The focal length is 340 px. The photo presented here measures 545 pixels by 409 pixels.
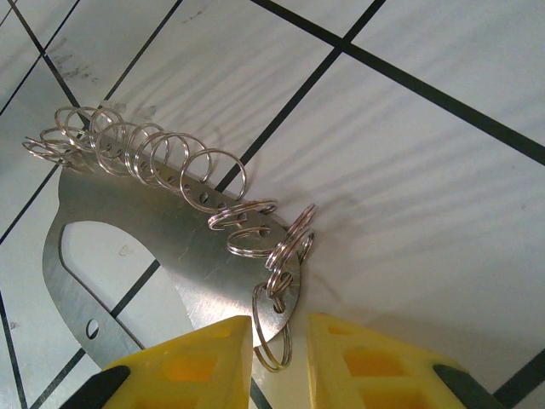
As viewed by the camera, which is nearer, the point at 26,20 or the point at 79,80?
the point at 79,80

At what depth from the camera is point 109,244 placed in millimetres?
148

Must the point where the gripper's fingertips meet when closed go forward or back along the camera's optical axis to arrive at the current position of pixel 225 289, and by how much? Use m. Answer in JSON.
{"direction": "forward", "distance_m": 0.020}

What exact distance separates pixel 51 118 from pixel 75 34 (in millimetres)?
60

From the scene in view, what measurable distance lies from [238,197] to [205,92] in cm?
5.4

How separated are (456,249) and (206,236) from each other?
3.14 inches

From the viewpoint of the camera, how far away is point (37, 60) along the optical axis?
233 mm

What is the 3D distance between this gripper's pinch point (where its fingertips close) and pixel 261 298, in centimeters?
1.5

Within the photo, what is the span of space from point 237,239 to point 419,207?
5.8cm

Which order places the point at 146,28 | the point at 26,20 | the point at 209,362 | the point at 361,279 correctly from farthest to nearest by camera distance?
1. the point at 26,20
2. the point at 146,28
3. the point at 361,279
4. the point at 209,362

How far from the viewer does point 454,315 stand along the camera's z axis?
8.1 cm

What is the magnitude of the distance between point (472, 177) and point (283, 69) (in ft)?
0.249

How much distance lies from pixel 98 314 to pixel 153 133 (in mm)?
82

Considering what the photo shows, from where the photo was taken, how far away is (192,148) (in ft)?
0.456

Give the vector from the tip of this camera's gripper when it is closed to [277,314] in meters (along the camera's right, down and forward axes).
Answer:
(-0.001, -0.002, 0.009)

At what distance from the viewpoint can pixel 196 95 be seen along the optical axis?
0.146 meters

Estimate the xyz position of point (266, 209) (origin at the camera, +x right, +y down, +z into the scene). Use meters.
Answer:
(-0.002, 0.000, 0.114)

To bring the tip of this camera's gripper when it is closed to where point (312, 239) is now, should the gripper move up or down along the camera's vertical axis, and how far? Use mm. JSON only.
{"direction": "up", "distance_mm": 25}

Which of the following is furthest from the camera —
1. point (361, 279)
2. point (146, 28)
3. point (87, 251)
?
point (146, 28)

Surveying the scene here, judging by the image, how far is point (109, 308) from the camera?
0.138 metres

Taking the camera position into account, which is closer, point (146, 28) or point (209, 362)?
point (209, 362)

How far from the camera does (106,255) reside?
14.7cm

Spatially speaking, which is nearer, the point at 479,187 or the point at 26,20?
the point at 479,187

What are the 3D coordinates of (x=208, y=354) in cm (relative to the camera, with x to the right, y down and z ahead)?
(-1.3, 3.1, 7.0)

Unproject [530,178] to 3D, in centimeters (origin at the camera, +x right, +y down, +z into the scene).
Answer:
(6.3, -0.7, 8.1)

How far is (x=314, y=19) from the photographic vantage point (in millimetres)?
126

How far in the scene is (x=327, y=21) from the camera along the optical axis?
12.2 centimetres
